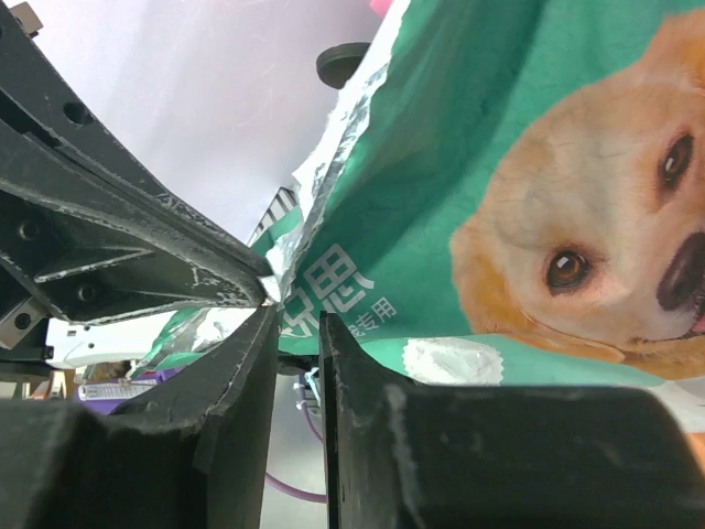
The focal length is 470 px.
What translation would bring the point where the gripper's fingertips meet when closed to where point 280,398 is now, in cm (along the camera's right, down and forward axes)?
(-8.4, 17.0, 50.9)

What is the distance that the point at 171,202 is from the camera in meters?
0.142

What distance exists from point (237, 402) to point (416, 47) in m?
0.086

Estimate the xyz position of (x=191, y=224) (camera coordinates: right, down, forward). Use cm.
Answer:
(-4.9, -1.2, 14.1)

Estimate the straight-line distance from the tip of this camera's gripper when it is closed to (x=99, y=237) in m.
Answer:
0.073

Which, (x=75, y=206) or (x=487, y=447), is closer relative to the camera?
(x=487, y=447)

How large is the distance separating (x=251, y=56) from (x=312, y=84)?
0.332ft

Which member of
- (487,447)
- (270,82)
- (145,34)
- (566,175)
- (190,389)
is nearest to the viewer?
(487,447)

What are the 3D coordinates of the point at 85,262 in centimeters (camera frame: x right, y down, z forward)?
(-9.1, -0.1, 15.4)

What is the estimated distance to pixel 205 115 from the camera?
2.127 ft

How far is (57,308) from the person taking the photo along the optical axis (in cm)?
16.0

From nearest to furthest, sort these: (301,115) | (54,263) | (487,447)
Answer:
1. (487,447)
2. (54,263)
3. (301,115)

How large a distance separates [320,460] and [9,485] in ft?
1.942

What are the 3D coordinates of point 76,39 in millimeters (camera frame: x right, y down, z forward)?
(-322, -263, 522)

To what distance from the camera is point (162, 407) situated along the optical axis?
0.071 metres

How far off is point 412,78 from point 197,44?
0.569 m

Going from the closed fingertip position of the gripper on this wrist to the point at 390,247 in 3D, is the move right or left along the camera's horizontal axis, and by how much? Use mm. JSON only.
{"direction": "right", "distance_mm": 29}

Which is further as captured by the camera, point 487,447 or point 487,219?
point 487,219

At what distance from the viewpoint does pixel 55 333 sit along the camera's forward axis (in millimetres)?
437

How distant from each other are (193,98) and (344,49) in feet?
0.717

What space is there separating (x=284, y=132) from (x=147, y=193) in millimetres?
611

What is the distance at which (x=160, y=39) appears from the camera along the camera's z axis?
0.563 m

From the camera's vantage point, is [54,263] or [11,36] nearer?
[11,36]

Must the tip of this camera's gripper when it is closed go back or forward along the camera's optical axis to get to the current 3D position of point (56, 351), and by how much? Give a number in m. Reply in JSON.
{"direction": "forward", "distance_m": 0.290}

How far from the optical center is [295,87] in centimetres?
68.2

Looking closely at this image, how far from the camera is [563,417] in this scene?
34 millimetres

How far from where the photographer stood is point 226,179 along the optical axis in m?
0.731
